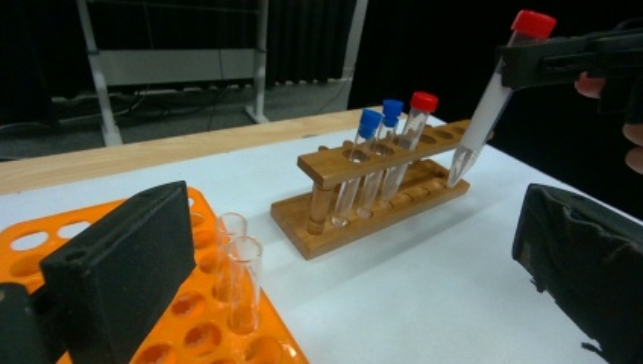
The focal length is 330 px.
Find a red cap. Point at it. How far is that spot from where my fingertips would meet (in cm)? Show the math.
Where the fingertips would meet: at (349, 204), depth ≈ 11.4 cm
Red cap: at (534, 25), depth ≈ 18.6 cm
Forward = object depth − fingertip depth = 18.6 − 11.4 = 7.2 cm
Right of the fingertips ≈ 11.2 cm
Down from the fingertips ≈ -9.7 cm
Total distance = √(forward² + right² + down²) = √(7.2² + 11.2² + (-9.7)²) = 16.5 cm
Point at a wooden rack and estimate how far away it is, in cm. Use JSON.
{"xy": [301, 213], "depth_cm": 31.1}
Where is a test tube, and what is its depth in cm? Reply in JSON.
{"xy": [372, 117], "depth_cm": 25.4}
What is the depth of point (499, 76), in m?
0.203
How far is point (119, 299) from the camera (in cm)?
6.1
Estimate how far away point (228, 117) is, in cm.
191.2
